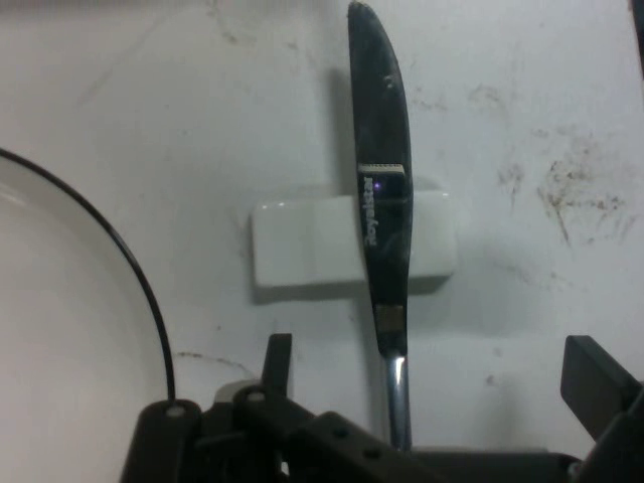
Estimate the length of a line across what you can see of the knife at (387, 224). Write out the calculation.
True span ~ 1.7 cm
Opposite edges: (360, 226), (411, 223)
Apparent span = sqrt((411 - 360)**2 + (226 - 223)**2) = 51 px
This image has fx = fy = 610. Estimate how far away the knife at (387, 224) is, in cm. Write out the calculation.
Distance = focal length * true span / apparent span = 610 * 1.7 / 51 = 20.3 cm
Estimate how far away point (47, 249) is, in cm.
22.0
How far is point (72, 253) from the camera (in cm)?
22.0
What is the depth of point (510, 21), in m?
0.222
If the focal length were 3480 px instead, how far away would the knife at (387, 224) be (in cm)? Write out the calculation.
Distance = focal length * true span / apparent span = 3480 * 1.7 / 51 = 116.0 cm
